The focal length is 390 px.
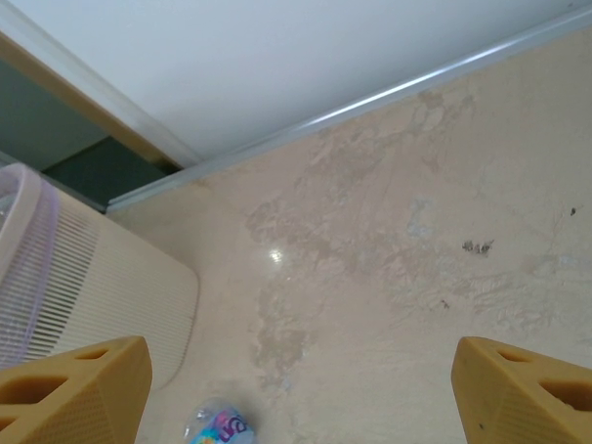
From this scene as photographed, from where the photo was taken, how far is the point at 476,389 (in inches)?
3.26

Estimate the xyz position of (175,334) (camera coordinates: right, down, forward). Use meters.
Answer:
(-0.178, 0.166, 0.570)

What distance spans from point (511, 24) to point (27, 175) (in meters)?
0.685

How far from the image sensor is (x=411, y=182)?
0.515 meters

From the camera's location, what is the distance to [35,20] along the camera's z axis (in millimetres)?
607

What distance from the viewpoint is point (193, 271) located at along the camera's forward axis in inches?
26.10

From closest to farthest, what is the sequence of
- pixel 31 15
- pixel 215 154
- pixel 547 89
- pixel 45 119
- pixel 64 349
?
pixel 64 349
pixel 547 89
pixel 31 15
pixel 215 154
pixel 45 119

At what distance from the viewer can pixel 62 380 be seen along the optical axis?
0.071m

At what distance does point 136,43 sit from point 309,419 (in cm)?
62.5

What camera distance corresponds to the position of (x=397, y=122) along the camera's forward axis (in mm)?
574

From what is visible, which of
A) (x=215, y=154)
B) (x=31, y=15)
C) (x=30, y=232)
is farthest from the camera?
(x=215, y=154)

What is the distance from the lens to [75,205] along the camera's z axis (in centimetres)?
46.4

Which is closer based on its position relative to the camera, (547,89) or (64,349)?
(64,349)

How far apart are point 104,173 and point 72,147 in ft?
2.084

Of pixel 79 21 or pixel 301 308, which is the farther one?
pixel 79 21

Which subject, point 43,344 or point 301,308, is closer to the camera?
point 43,344

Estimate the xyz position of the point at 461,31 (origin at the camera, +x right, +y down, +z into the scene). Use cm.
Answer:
(25.6, -29.4, 58.4)

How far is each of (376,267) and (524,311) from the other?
0.168 meters

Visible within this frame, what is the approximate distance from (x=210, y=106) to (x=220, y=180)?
0.148m

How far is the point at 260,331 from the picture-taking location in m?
0.537

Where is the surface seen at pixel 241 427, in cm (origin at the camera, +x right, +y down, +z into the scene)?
(-6.3, 23.9, 44.9)

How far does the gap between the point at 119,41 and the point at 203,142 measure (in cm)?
26.5

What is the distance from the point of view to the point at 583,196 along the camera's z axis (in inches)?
15.65
